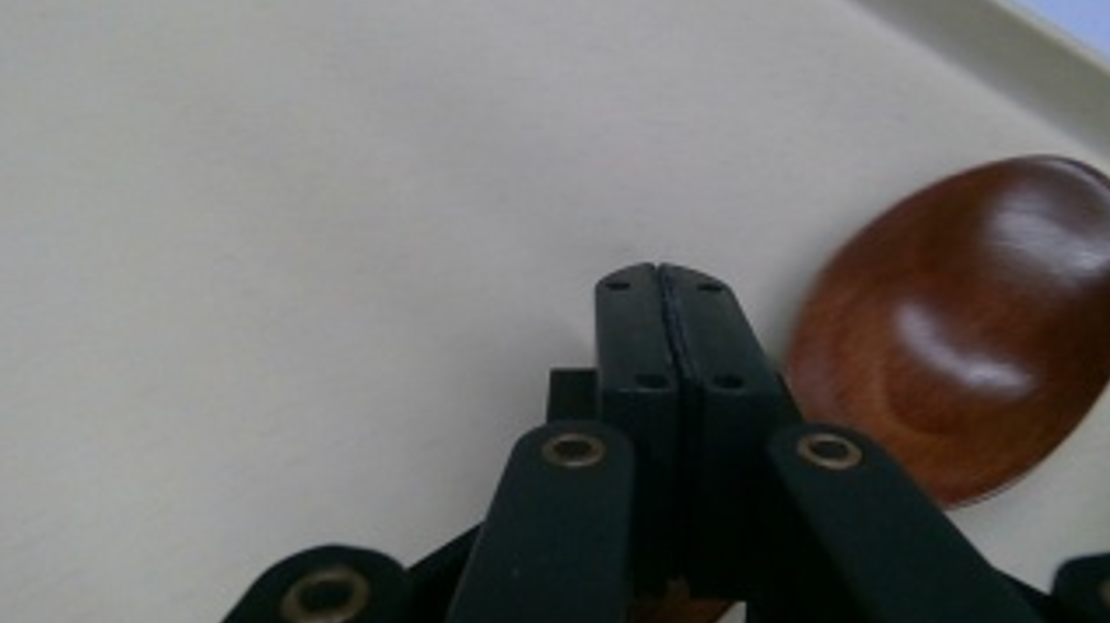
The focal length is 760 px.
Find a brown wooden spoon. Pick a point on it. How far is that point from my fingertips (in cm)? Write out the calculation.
Where the fingertips would meet: at (650, 359), depth ≈ 11.2 cm
Brown wooden spoon: at (978, 327), depth ≈ 11.2 cm
Forward = object depth − fingertip depth = 11.2 − 11.2 = 0.0 cm
Right of the fingertips ≈ 4.9 cm
Down from the fingertips ≈ -0.5 cm
Straight-line distance = √(forward² + right² + down²) = √(0.0² + 4.9² + (-0.5)²) = 4.9 cm
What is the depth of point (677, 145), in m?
0.134
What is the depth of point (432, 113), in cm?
13.3
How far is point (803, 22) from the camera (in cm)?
14.7
